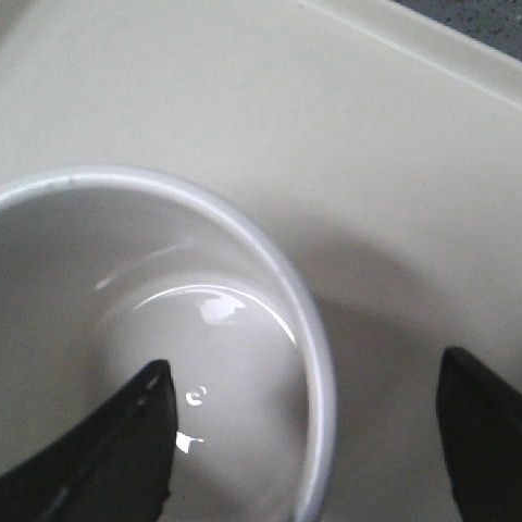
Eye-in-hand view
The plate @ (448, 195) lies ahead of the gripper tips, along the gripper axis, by 3 inches.
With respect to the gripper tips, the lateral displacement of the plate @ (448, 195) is 2 inches to the right.
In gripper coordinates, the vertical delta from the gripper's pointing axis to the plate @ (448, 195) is 1 inch up.
